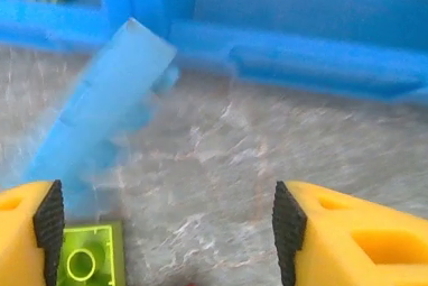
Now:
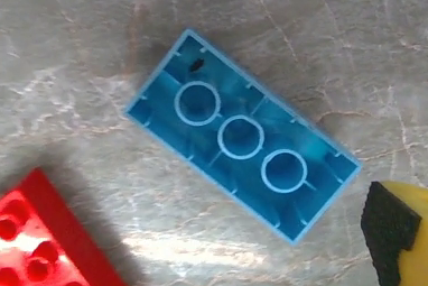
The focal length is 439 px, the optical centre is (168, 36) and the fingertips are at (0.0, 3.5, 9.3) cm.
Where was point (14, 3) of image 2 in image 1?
[174, 166]
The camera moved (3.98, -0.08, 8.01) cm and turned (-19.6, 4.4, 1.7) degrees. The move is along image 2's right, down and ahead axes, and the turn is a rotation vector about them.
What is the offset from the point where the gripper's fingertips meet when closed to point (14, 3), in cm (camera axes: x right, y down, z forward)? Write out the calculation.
In image 1: (174, 166)
Lens distortion: small
Corrected for the turn = (174, 166) rotated by (19.6, -4.4, -1.7) degrees = (142, 12)
Parallax in x = 142 − 14 = 128 px
Pixels from centre = 142 − 168 = -26 px
Depth = (focal length × move right − pixels from centre × move ahead) ÷ parallax = (439 × 3.98 − (-26) × 8.01) ÷ 128 = (1747.22 − (-208.26)) ÷ 128 = 1955.48 ÷ 128 = 15.3 cm
Right of the camera = (x − centre x) × depth ÷ focal length = (14 − 168) × 15.3 ÷ 439 = -5.4 cm
Down from the camera = (y − centre y) × depth ÷ focal length = (3 − 36) × 15.3 ÷ 439 = -1.2 cm
From the fingertips = (right, down, depth) − fingertips = (-5.4, -1.2, 15.3) − (0.0, 3.5, 9.3) = (-5.4, -4.7, 6.0) cm
Would the fingertips close on that exact spot? no
